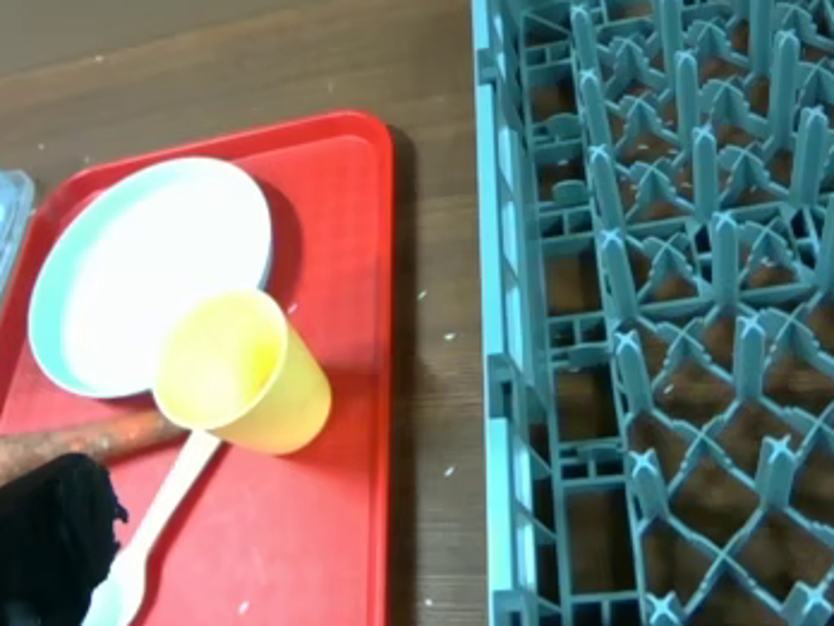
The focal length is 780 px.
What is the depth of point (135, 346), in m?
0.518
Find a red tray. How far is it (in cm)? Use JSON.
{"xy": [272, 550], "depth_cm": 42.0}
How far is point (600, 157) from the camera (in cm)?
39.3
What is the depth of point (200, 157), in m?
0.573
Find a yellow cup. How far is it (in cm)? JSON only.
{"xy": [238, 329], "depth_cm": 41.6}
